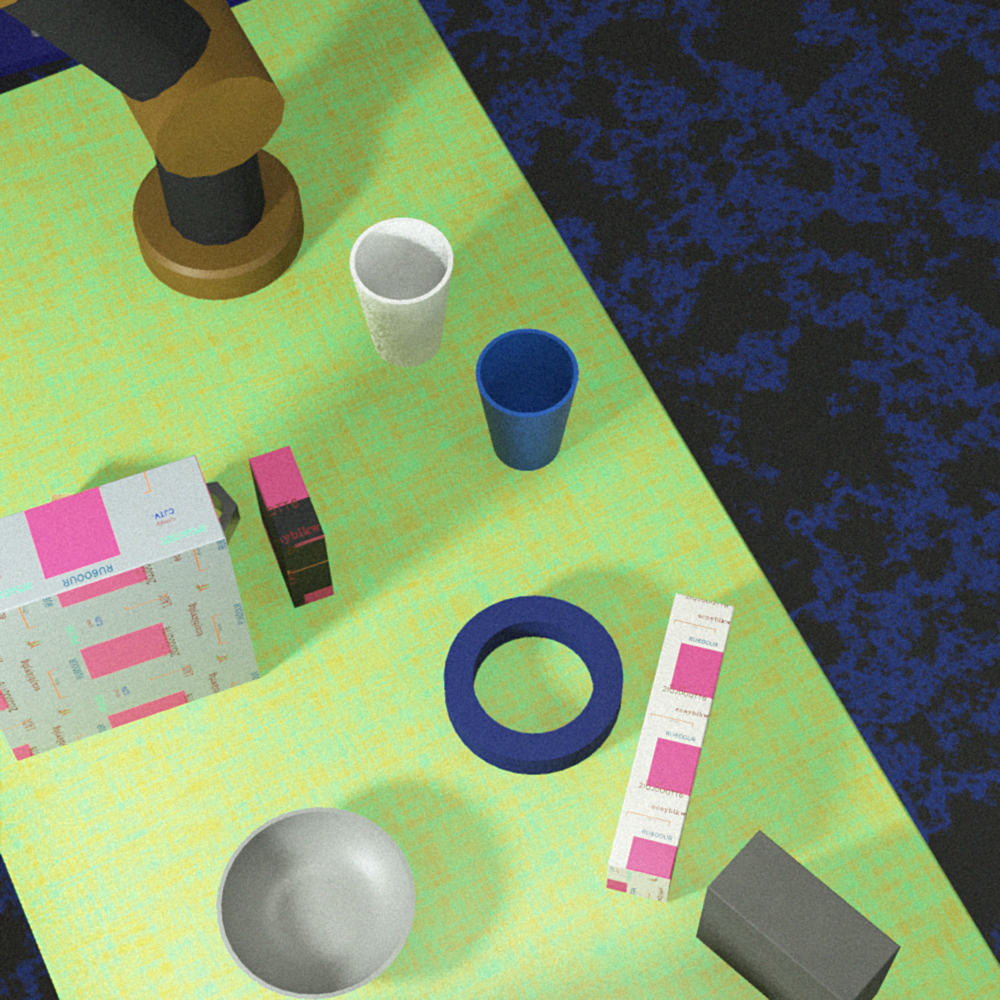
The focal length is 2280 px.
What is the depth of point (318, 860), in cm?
139.0
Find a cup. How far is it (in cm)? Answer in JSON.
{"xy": [527, 387], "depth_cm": 151.5}
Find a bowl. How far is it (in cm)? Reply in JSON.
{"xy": [315, 903], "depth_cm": 137.8}
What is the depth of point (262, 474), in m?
1.422
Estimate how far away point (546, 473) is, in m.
1.520
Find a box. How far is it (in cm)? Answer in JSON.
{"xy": [791, 930], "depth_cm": 127.5}
